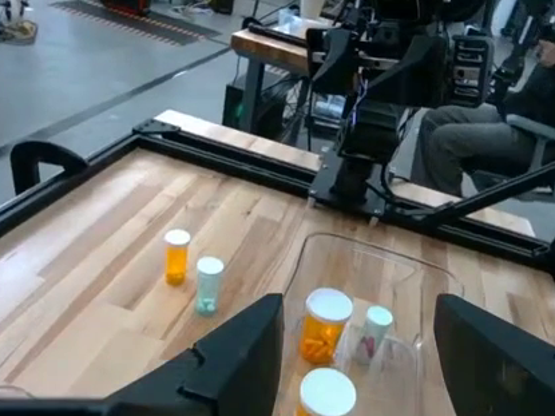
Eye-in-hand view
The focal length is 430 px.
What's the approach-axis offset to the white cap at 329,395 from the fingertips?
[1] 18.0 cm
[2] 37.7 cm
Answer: 1
